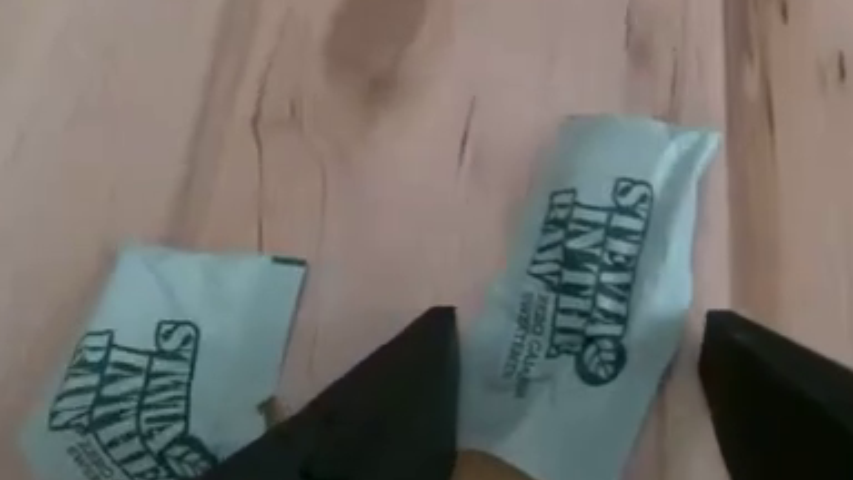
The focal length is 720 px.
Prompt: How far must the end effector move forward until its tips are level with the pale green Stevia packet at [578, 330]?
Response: Approximately 0.6 centimetres

